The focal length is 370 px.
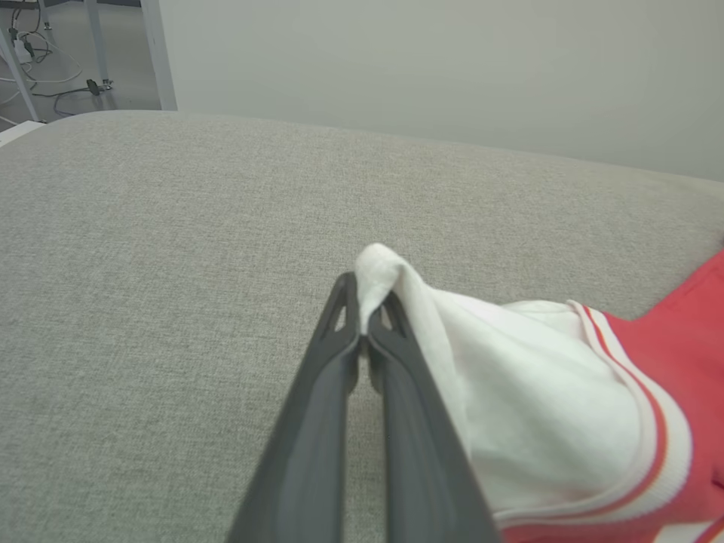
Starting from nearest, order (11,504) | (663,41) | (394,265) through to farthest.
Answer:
(394,265) < (11,504) < (663,41)

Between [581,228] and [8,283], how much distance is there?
1.271ft

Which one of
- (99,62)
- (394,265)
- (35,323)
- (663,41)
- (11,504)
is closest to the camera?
(394,265)

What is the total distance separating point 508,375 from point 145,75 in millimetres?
1870

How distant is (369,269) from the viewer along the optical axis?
9.1cm

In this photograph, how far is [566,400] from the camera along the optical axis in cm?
10.0

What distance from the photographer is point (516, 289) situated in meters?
0.233

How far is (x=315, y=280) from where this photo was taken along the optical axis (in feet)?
0.715

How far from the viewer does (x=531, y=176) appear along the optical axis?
0.358m

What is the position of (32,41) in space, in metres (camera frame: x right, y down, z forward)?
(-1.594, -1.113, 1.610)

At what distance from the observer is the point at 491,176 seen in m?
0.344

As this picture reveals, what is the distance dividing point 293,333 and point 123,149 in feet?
0.831

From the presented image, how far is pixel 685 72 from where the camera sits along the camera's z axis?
0.547 m

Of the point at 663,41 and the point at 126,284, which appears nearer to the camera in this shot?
the point at 126,284

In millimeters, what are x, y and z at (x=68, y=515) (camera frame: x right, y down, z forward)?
(-108, 91, 129)

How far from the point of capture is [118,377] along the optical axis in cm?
16.5

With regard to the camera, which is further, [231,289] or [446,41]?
[446,41]

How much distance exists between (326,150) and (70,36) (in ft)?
7.820

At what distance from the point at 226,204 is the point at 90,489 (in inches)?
7.17

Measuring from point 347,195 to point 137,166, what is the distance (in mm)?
174

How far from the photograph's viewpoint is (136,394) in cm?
16.1

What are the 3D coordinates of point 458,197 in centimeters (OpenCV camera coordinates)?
(8.0, -6.2, 30.5)

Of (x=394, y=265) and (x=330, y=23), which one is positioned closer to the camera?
(x=394, y=265)
